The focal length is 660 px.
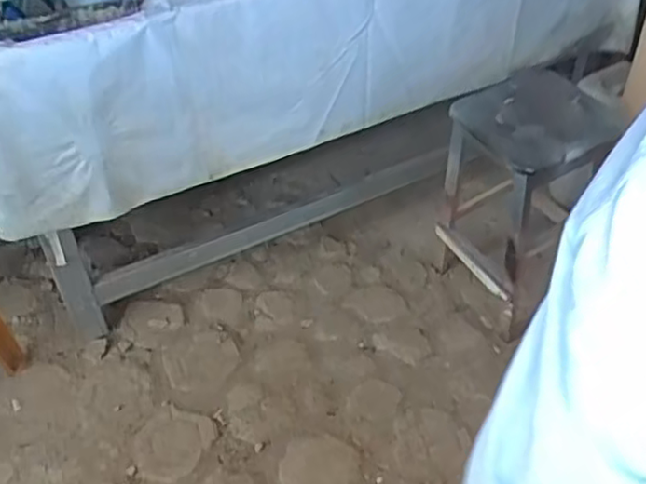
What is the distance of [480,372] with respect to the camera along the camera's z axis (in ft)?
5.316

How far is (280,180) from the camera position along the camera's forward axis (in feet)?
7.011

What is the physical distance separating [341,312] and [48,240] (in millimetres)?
768

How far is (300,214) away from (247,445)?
67.6 cm

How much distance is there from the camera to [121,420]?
1545 mm

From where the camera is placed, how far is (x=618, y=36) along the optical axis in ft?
7.224

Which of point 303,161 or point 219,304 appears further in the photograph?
point 303,161

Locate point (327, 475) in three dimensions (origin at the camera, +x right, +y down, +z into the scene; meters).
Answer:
(0.010, 0.510, 1.434)

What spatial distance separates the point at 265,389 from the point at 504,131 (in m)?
0.826

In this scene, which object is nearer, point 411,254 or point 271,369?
point 271,369

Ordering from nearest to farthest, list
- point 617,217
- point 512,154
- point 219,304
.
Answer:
point 617,217, point 512,154, point 219,304

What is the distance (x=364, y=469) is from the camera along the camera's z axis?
1450 mm

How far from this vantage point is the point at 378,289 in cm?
186.7

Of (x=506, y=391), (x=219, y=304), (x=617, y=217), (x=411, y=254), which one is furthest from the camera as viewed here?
(x=411, y=254)

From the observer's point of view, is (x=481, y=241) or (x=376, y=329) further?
(x=481, y=241)

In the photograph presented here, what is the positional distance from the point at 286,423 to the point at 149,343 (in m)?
0.441

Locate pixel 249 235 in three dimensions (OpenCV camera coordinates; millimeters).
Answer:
(-199, -16, 1774)

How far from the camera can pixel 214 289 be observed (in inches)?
72.44

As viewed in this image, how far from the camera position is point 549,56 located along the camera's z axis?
2.042 m

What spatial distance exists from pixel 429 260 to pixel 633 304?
169.0cm

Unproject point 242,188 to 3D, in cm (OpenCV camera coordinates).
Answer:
(-25.0, -16.7, 204.9)

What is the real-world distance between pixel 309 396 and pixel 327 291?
0.346 meters

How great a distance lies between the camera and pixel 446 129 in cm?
214.4
